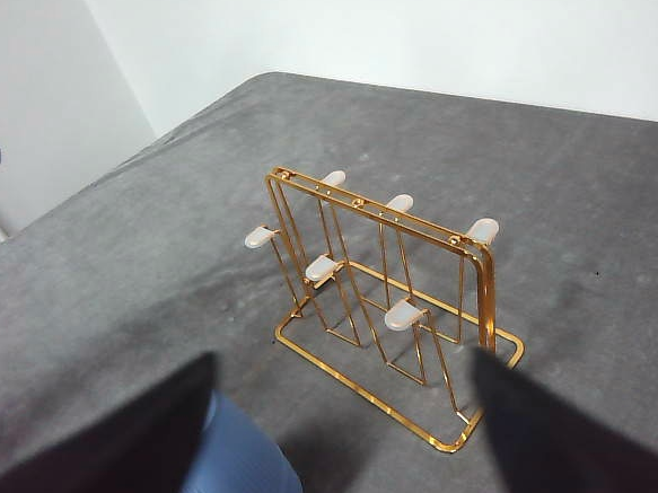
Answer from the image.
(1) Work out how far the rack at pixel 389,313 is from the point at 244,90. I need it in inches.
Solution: ~32.4in.
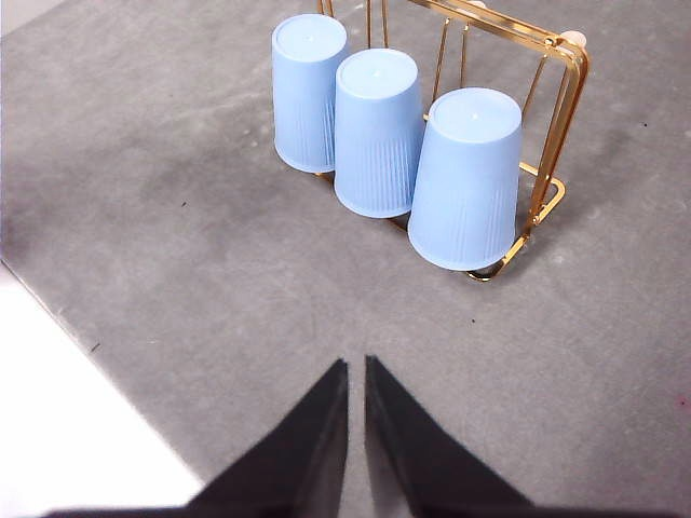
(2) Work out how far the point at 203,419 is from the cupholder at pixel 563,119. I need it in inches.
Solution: ~13.0in.
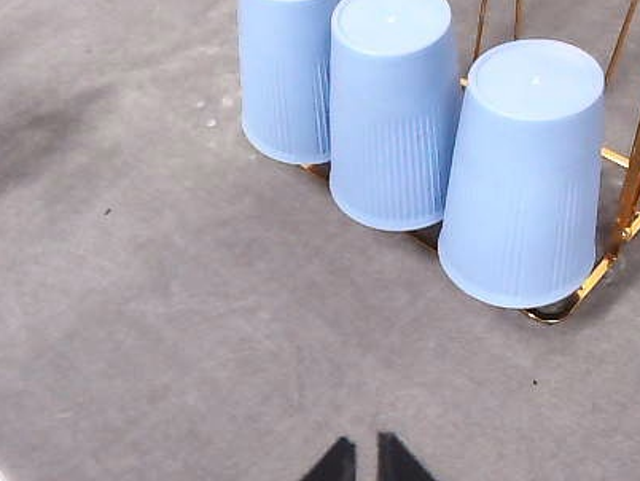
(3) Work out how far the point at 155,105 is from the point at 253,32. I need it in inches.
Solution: ~7.7in.
